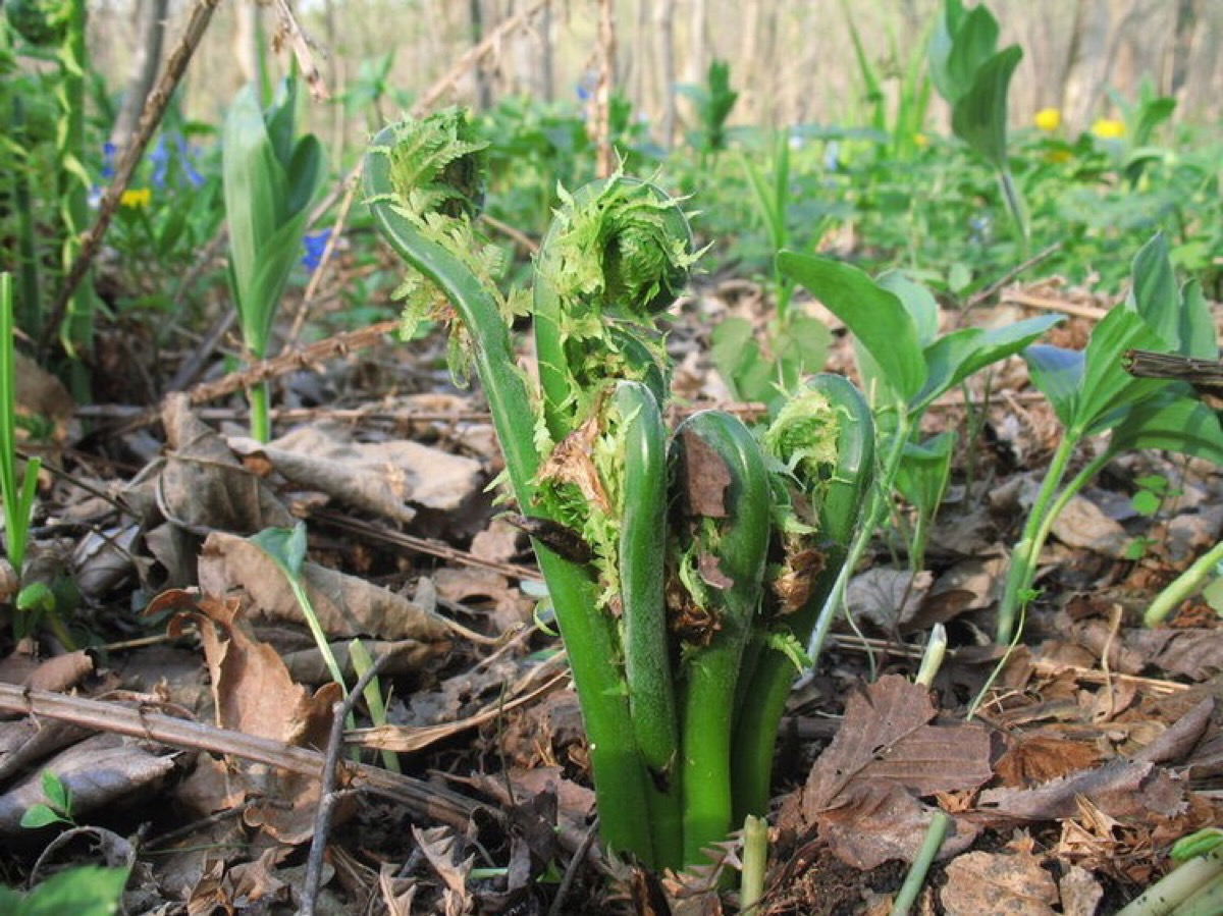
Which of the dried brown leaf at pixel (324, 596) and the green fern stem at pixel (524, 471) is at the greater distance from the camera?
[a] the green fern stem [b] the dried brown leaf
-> b
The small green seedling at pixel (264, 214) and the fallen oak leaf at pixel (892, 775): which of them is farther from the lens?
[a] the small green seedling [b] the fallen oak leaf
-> a
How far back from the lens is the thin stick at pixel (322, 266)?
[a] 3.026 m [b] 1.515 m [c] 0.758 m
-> c
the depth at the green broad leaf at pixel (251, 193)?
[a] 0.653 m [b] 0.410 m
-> a
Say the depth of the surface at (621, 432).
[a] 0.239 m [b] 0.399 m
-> b
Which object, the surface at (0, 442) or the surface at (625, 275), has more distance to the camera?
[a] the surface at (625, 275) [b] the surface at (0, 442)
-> b
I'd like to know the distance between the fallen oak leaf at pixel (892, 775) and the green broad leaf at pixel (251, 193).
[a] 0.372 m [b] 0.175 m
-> a
